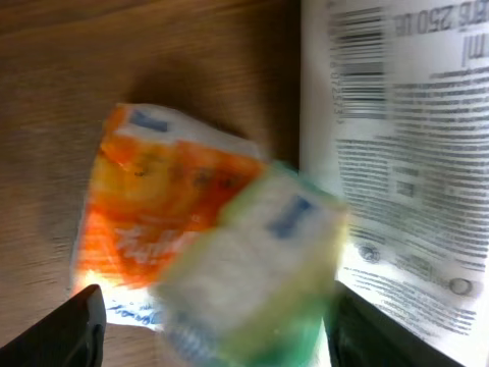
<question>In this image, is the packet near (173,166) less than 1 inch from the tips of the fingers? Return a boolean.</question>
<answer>False</answer>
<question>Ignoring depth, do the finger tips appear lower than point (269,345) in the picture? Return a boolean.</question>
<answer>False</answer>
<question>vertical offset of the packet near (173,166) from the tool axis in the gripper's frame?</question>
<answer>Up: 3.7 cm</answer>
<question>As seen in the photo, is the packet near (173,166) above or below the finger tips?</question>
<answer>Above</answer>
